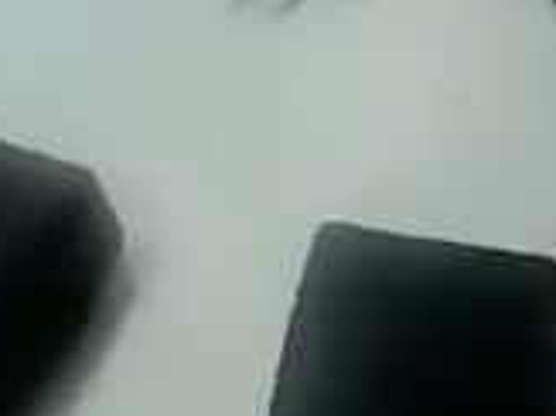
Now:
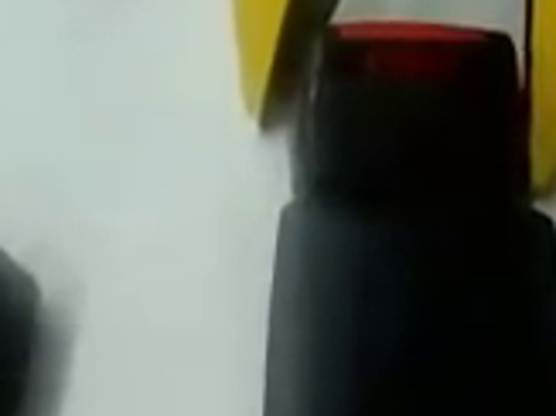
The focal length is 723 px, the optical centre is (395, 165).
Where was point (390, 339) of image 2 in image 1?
[428, 335]
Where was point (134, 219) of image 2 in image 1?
[224, 210]
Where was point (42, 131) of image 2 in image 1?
[160, 119]
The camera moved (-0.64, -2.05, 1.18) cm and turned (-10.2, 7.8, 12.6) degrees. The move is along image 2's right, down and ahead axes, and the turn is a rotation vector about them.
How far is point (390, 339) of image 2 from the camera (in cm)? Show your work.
Match in image 1: (428, 335)
Lens distortion: small
Without the rotation = (428, 335) rotated by (10.2, -7.8, -12.6) degrees = (352, 204)
Disparity in y = 204 − 339 = -135 px
Pixels from centre = 204 − 165 = 39 px
Depth = (focal length × move down − pixels from centre × move ahead) / disparity = (723 × (-2.05) − 39 × 1.18) / (-135) = (-1482.15 − 46.02) / (-135) = -1528.17 / (-135) = 11.3 cm
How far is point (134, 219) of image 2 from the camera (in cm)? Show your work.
Match in image 1: (224, 210)
Lens distortion: too large to triangulate
Depth ≈ 15.9 cm
